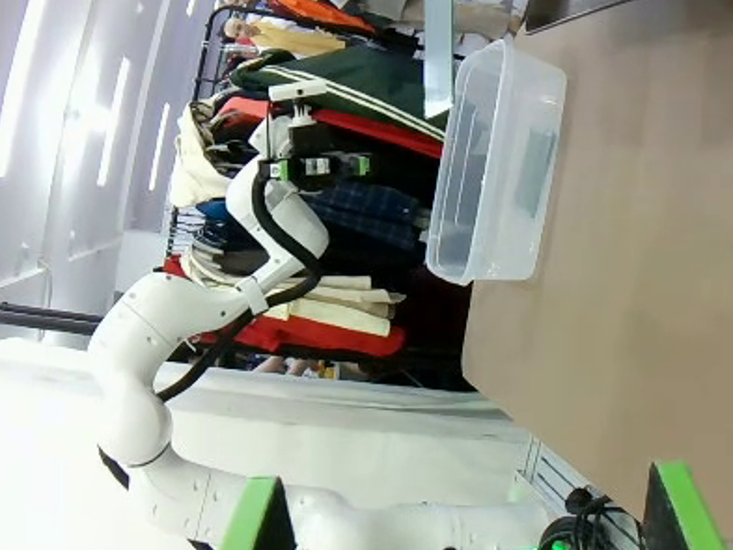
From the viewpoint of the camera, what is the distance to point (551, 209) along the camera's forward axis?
855mm

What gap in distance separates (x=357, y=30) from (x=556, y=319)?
1.989 metres

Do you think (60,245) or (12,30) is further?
(60,245)

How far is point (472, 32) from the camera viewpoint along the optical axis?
8.757 ft

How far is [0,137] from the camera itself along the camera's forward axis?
236.3 cm

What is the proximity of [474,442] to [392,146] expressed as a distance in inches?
30.55

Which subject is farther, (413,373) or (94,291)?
(94,291)

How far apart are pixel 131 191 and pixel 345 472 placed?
9.209ft

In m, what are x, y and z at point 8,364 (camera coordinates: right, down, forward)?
(-0.743, 0.176, 1.252)

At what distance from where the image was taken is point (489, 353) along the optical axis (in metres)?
1.010

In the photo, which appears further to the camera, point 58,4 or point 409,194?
point 58,4

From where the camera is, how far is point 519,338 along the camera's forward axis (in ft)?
2.959

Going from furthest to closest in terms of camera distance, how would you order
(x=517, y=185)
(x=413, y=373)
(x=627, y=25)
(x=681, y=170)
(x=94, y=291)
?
(x=94, y=291)
(x=413, y=373)
(x=517, y=185)
(x=627, y=25)
(x=681, y=170)

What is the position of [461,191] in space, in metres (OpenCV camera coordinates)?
(0.135, -0.121, 0.956)

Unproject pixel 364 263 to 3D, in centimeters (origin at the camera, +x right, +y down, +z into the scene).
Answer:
(-0.6, -3.1, 184.4)

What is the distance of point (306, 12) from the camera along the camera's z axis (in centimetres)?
247.3

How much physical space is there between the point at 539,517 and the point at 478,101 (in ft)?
2.110

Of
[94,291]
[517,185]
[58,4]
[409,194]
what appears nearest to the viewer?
[517,185]

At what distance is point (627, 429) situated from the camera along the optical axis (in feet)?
2.040

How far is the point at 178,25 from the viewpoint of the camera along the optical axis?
407.9 centimetres

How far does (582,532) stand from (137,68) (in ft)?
11.162

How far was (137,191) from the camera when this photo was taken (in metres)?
3.945

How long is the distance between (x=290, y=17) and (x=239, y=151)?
1.047 m
